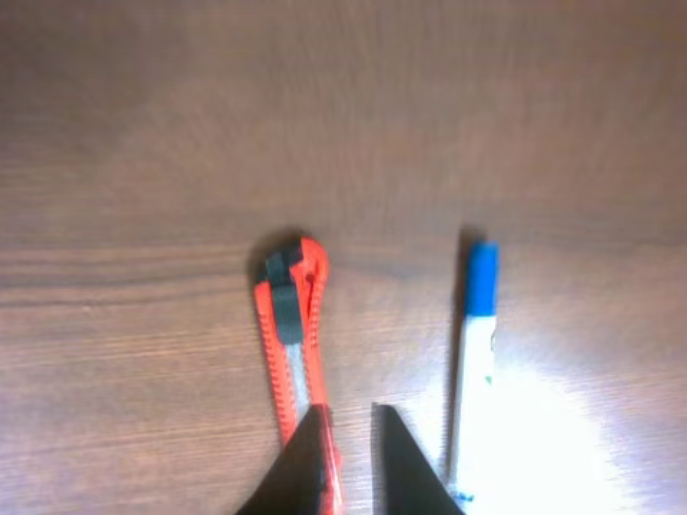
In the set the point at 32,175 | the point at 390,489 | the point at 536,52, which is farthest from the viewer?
the point at 536,52

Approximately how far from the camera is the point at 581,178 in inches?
10.09

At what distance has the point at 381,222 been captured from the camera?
24.6 centimetres

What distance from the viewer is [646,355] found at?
0.267 meters

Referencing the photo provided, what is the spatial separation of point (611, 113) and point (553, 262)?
0.297 feet

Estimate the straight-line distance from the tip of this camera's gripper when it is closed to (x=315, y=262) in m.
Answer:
0.144

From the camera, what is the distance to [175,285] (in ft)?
0.776

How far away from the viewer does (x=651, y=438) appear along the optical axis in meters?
0.270

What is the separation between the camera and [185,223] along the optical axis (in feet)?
0.772

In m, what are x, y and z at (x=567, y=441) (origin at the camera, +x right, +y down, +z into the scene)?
(0.129, 0.106, 0.264)

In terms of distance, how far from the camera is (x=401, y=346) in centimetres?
25.0

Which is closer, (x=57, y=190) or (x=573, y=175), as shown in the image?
(x=57, y=190)

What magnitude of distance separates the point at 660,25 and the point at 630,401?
0.713 feet

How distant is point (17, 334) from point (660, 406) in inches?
13.94

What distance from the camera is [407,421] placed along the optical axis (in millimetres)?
253

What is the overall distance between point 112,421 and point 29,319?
65 millimetres

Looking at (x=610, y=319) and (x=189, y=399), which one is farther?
(x=610, y=319)

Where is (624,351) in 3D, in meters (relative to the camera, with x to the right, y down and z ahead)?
(0.164, 0.054, 0.265)

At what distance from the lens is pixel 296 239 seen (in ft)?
0.791

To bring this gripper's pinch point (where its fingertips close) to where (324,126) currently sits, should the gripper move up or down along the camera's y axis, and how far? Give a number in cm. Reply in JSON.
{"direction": "up", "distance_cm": 10.2}

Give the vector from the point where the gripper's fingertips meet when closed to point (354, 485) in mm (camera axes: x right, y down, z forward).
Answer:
(4, 90, 157)

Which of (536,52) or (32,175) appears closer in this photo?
(32,175)

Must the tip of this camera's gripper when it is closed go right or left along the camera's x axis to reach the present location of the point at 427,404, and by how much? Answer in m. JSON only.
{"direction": "right", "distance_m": 0.044}

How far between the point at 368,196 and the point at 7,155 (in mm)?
177

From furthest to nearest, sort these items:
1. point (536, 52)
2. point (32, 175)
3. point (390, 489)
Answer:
1. point (536, 52)
2. point (32, 175)
3. point (390, 489)

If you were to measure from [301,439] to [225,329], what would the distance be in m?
0.173

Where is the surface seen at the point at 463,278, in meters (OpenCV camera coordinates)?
(0.065, 0.011, 0.252)
